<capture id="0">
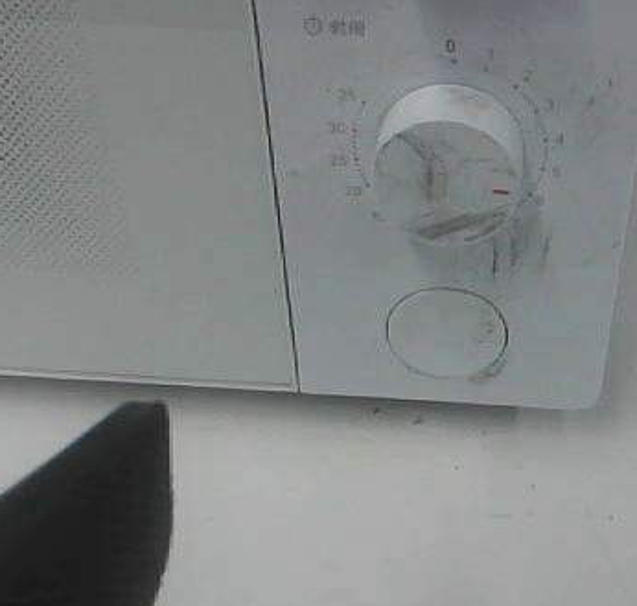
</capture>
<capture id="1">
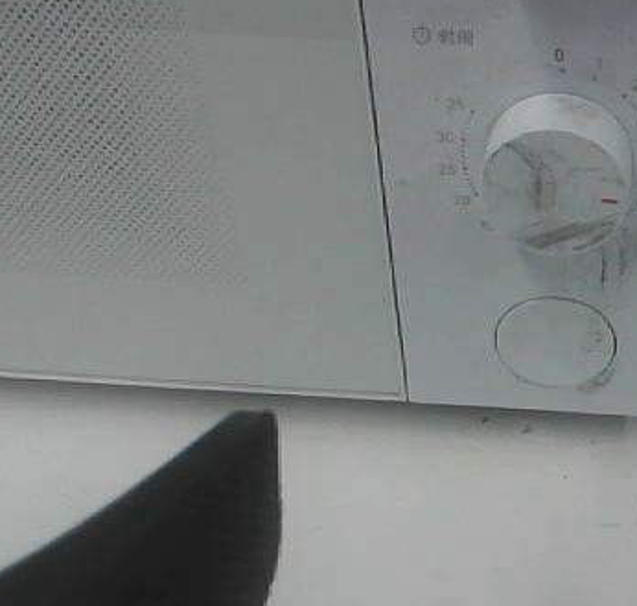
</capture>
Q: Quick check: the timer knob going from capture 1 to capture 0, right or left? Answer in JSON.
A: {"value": "left"}
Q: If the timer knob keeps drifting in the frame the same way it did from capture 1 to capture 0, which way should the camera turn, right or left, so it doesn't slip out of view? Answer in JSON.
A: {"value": "left"}
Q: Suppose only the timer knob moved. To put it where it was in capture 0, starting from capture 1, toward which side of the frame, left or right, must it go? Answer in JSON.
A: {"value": "left"}
